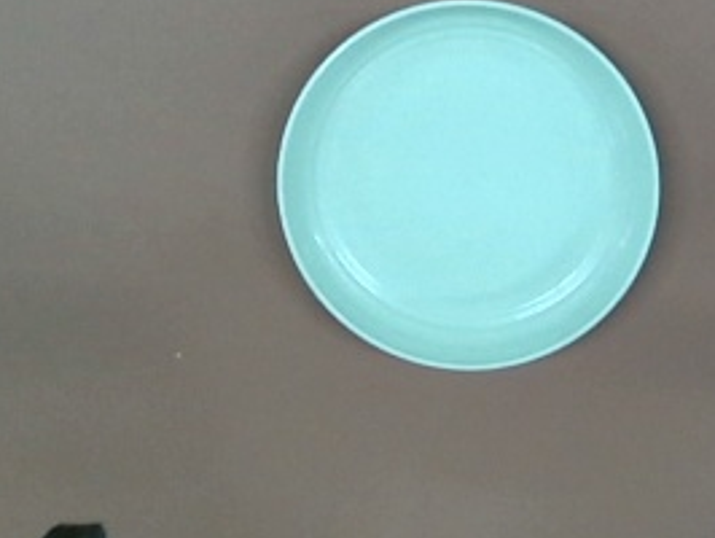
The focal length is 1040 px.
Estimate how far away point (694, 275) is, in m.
0.574
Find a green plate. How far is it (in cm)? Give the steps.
Location: (466, 160)
Edge pixels: (278, 185), (657, 185)
Size in pixels = 657 − 278 = 379 px
Physical size ≈ 19.7 cm
Distance = focal length × physical size ÷ size in pixels = 1040 × 19.7 ÷ 379 = 54.1 cm
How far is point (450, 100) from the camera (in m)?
0.547
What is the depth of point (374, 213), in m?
0.562
